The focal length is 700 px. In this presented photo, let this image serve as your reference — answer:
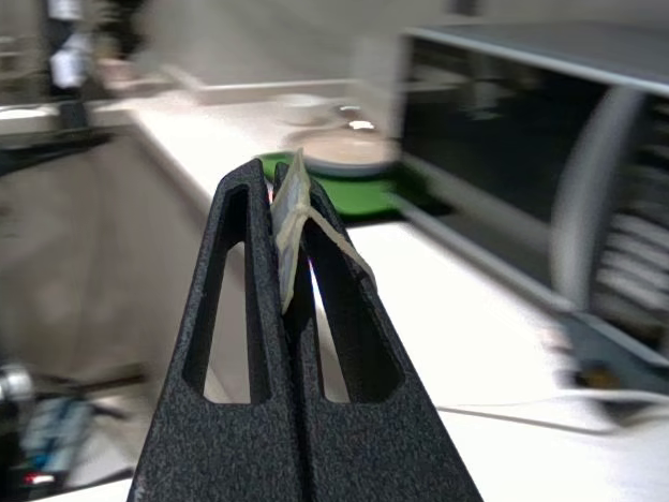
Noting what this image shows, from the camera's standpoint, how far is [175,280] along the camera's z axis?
1.475 m

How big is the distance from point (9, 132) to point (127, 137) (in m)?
0.273

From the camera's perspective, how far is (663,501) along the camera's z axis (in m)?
0.611

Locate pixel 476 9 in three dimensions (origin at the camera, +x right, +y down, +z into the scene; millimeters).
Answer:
(261, -456, 1365)

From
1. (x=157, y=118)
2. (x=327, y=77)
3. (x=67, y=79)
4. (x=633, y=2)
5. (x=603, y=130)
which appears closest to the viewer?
(x=603, y=130)

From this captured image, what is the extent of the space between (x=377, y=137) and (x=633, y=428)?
723 mm

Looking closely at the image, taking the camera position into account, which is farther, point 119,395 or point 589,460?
point 119,395

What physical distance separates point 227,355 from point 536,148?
0.652 meters

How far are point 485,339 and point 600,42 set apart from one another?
0.402m

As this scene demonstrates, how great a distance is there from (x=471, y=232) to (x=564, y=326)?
0.191 meters

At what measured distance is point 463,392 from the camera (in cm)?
71.6

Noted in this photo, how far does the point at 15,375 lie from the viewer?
121.4 cm

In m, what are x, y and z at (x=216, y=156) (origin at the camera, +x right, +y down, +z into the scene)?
(-0.224, -0.179, 1.301)

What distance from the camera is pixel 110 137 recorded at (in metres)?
1.441

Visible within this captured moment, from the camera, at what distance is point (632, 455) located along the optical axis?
0.658m

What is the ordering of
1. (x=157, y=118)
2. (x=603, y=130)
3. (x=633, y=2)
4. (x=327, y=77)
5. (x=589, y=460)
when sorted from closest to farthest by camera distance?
(x=589, y=460)
(x=603, y=130)
(x=633, y=2)
(x=157, y=118)
(x=327, y=77)

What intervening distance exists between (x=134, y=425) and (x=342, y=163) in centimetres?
100.1

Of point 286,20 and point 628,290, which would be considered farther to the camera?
point 286,20

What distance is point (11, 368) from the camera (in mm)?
1221

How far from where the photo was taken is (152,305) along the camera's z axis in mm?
1690

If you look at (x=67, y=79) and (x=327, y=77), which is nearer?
(x=67, y=79)

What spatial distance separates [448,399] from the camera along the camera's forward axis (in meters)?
0.700

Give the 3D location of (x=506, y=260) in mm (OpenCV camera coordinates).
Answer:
(201, 10, 889)
